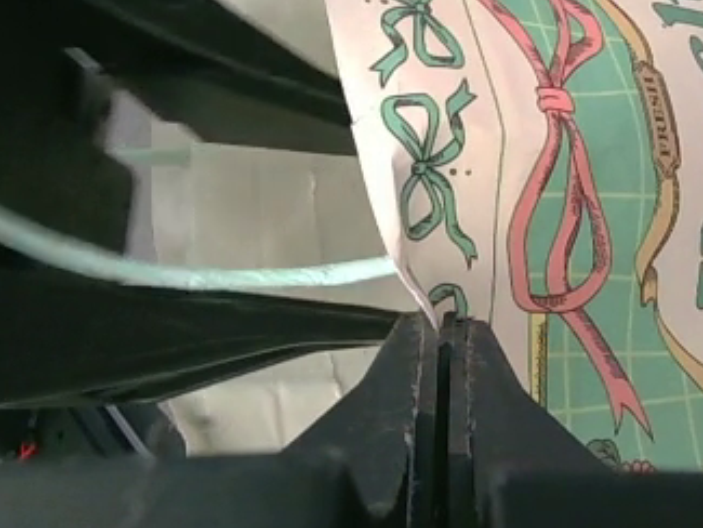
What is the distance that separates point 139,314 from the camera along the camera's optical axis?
167 millimetres

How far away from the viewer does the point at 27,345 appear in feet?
0.488

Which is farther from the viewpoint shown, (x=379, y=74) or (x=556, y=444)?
(x=379, y=74)

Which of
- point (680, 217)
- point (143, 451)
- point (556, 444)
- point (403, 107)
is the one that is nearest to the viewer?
point (556, 444)

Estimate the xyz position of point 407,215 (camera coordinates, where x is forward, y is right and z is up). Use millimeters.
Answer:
(147, 10, 8)

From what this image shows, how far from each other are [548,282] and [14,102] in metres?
0.107

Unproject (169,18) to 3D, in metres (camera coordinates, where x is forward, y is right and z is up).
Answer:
(0.172, -0.035, 0.049)

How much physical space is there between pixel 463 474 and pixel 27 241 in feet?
0.389

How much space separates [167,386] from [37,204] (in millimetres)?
56

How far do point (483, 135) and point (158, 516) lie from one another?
13.1 centimetres

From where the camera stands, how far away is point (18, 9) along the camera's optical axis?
165mm

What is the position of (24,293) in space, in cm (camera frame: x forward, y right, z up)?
(14.7, -5.3, -0.5)

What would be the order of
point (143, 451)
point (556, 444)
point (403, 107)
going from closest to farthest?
point (556, 444) → point (403, 107) → point (143, 451)

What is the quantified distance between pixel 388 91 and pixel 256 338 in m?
0.061

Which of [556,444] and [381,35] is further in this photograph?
[381,35]

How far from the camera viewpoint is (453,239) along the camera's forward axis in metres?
0.150

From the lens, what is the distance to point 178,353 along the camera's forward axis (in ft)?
0.567

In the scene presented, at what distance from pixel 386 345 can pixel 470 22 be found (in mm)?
75

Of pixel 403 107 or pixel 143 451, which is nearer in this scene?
pixel 403 107

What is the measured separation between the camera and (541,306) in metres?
0.157

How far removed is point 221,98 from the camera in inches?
7.49

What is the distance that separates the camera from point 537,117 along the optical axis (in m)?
0.165

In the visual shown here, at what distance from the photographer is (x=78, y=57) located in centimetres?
18.4
